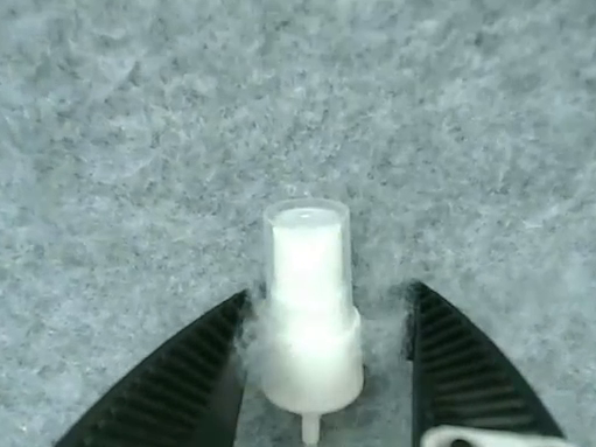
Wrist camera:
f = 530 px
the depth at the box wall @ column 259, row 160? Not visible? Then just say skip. skip
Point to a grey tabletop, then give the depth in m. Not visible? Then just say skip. column 92, row 121, 0.107 m
